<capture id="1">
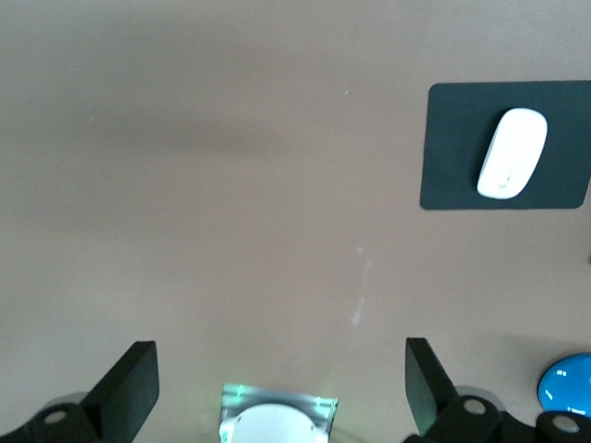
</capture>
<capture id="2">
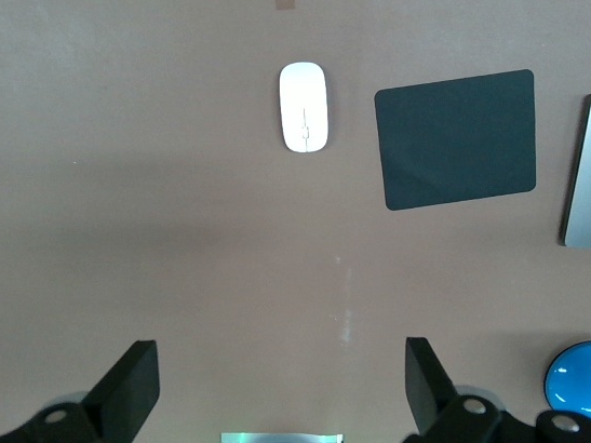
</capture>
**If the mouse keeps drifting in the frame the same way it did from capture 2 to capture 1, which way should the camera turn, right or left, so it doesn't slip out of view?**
right

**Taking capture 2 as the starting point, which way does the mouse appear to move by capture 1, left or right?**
right

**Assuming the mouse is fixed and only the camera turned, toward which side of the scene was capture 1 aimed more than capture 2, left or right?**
left

